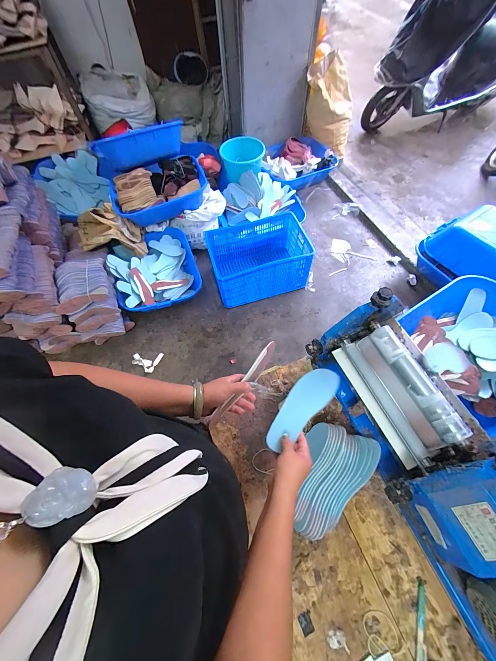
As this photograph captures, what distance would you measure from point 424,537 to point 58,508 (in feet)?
2.29

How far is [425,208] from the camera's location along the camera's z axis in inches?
83.35

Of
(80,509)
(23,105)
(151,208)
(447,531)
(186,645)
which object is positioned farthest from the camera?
(23,105)

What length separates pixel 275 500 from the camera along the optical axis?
406 millimetres

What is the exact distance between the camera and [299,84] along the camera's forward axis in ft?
6.30

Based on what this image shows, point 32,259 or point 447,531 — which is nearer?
point 447,531

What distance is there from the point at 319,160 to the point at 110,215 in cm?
164.0

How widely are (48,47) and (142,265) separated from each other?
139.4 centimetres

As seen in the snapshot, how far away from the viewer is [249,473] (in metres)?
0.64

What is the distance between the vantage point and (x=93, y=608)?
0.431ft

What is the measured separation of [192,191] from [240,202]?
0.48 metres

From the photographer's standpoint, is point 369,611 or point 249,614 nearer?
point 249,614

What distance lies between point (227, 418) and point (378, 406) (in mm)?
382

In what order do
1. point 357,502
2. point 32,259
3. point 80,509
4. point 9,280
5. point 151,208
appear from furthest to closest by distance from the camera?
point 151,208
point 32,259
point 9,280
point 357,502
point 80,509

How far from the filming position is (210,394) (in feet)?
1.62

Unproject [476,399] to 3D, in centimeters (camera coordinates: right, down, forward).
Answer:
(76.4, 23.2, 85.8)

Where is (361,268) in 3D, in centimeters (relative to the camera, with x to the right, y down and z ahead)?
(80.5, -44.3, 181.6)

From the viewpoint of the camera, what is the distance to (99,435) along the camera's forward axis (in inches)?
7.59

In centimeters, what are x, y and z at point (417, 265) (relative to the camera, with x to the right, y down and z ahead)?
(112.0, -42.8, 169.2)

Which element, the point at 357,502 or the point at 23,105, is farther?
the point at 23,105

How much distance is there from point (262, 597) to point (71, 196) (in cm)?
229.7

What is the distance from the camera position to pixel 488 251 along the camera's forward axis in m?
1.38

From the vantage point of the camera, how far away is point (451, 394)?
589 millimetres
